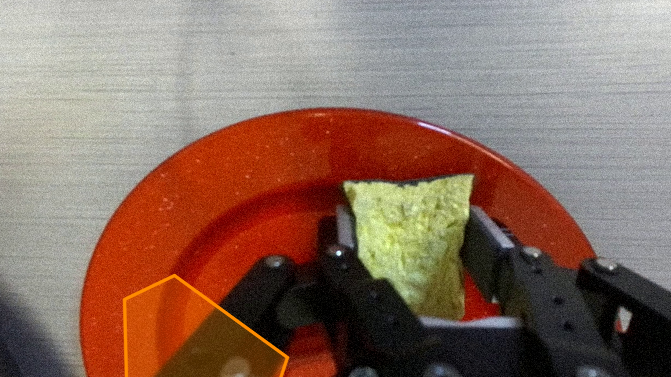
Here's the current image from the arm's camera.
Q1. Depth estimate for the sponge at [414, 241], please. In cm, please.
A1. 15.4

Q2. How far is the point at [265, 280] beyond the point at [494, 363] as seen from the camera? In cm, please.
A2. 2.4

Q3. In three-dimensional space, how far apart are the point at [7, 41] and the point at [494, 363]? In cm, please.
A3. 23.9

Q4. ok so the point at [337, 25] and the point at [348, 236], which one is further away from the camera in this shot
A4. point at [337, 25]

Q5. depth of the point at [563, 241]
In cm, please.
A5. 16.9

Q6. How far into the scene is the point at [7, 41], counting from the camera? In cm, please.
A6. 18.6

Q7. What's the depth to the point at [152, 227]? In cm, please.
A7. 17.7

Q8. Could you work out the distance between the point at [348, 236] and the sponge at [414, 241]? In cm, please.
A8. 3.0

